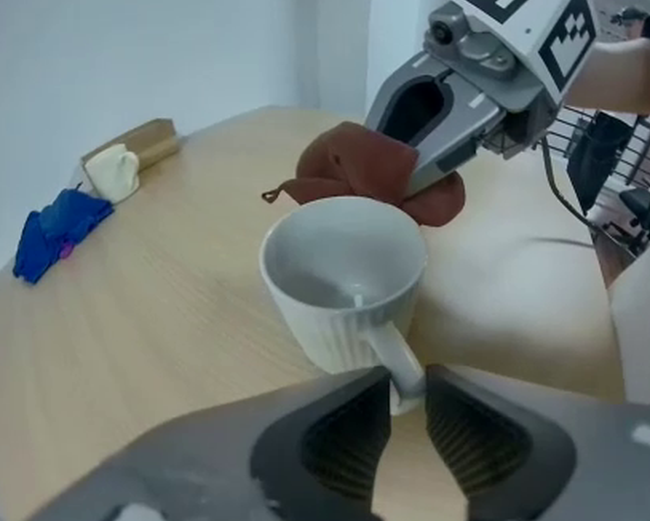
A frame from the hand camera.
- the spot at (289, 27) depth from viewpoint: 26.3 in
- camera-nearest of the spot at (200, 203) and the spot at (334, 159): the spot at (334, 159)
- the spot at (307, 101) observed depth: 35.7 in
